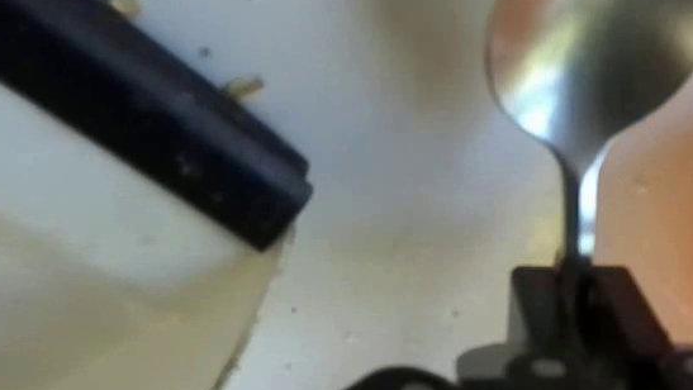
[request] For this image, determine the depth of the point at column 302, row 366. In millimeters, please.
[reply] 201 mm
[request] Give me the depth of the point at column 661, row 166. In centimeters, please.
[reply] 18.1 cm
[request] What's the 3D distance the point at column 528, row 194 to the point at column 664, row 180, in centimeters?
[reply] 2.9 cm
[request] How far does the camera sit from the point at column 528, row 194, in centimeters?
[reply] 18.0 cm
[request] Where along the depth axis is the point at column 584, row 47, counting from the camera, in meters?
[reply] 0.142 m
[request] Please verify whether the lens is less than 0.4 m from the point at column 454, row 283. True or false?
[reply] true
